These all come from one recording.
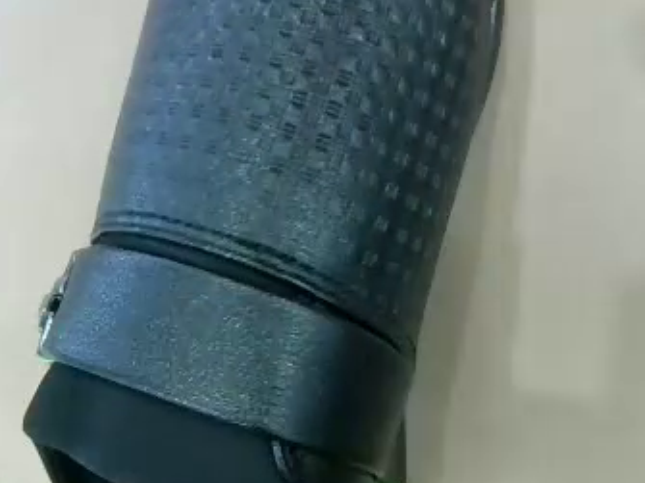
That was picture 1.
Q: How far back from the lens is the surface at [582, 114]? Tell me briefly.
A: Close to 158 millimeters.
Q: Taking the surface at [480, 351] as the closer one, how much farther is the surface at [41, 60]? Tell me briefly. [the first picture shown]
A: Something like 53 millimeters.
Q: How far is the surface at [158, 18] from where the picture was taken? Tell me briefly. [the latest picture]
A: 131 millimeters or so.
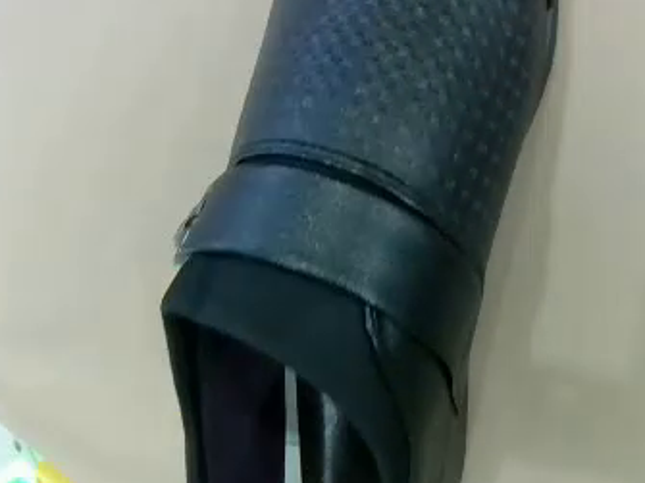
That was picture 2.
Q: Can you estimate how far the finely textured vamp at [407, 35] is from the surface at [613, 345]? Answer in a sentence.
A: I'd say 116 millimeters.
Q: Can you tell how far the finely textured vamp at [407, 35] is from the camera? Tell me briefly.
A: 158 millimeters or so.
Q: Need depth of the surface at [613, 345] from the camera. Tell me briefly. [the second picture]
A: About 203 millimeters.
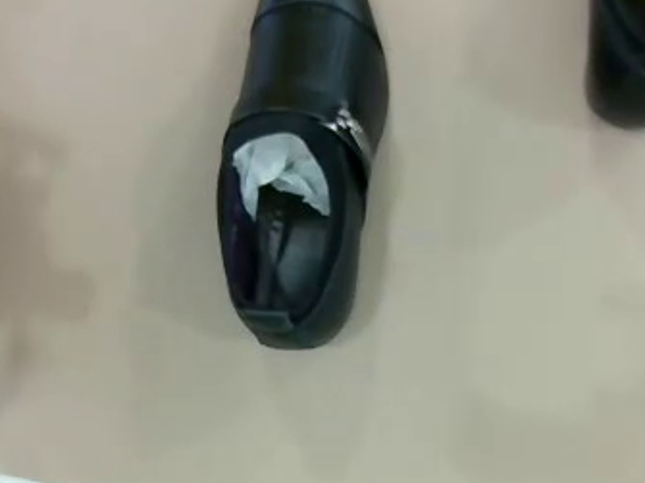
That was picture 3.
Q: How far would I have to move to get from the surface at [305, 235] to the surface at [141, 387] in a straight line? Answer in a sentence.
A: I get 177 millimeters.
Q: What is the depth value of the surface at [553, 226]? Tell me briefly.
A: Around 430 millimeters.
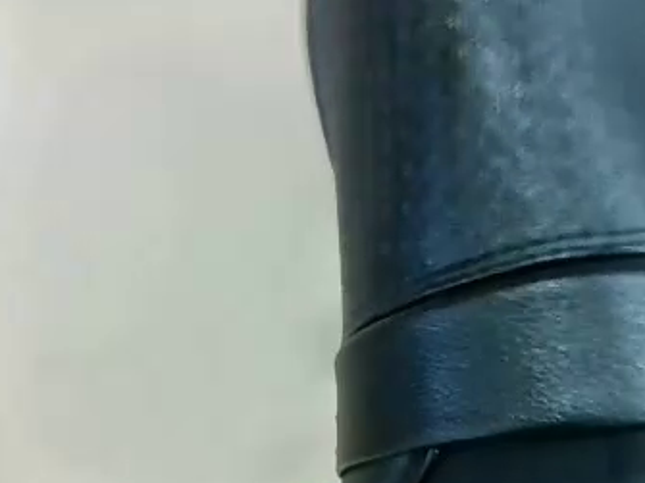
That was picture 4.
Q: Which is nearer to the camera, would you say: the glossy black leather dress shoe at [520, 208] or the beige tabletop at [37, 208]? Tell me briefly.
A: The glossy black leather dress shoe, it seems.
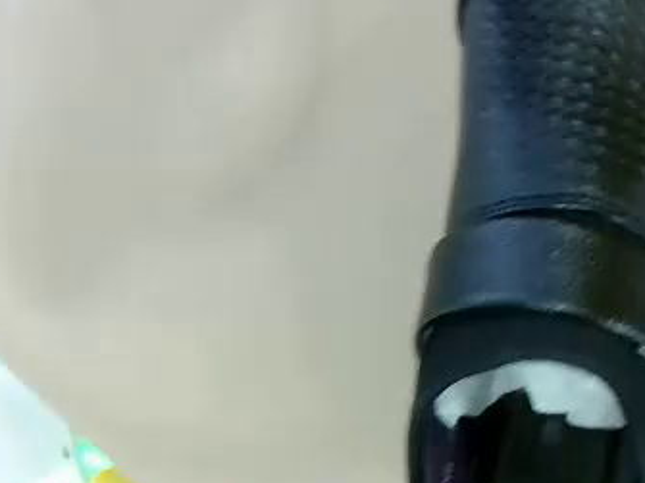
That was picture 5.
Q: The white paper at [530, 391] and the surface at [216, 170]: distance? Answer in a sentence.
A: That's roughly 182 millimeters.
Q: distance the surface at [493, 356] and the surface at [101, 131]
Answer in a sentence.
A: I'd say 243 millimeters.
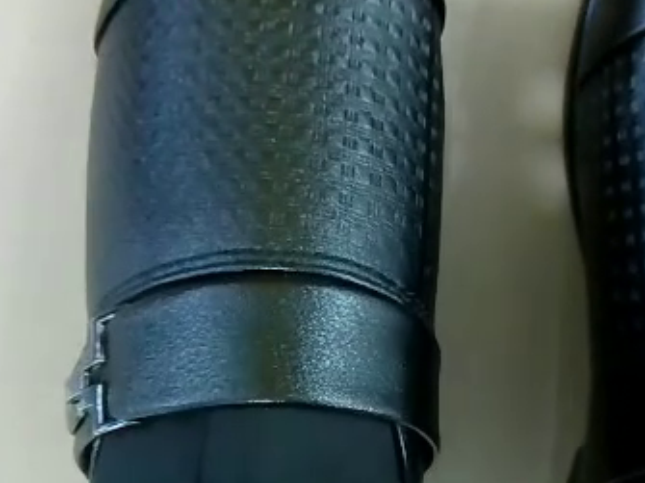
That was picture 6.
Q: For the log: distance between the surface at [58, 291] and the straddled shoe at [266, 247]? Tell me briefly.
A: Approximately 110 millimeters.
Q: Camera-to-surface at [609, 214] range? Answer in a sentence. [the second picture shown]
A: I'd say 197 millimeters.
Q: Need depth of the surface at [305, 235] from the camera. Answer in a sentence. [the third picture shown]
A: It's about 392 millimeters away.
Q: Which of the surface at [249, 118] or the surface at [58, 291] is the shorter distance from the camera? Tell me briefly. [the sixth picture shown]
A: The surface at [249, 118], it seems.
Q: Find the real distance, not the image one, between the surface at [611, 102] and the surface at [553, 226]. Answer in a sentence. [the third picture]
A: It's about 87 millimeters.
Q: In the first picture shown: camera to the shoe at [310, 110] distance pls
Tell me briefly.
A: Estimated at 114 millimeters.
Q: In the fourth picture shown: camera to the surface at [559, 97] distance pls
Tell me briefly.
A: 101 millimeters from the camera.
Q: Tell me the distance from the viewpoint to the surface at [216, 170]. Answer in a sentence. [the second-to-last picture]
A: It's 295 millimeters away.
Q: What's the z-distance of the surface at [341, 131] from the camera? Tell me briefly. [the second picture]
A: Close to 153 millimeters.
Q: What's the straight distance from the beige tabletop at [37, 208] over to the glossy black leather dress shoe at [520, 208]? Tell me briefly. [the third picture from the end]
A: 205 millimeters or so.
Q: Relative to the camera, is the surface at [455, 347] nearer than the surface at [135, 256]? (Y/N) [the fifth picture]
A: Y
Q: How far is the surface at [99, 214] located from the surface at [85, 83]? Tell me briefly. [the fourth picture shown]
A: About 49 millimeters.
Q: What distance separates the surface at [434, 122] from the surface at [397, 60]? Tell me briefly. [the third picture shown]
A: Somewhere around 50 millimeters.
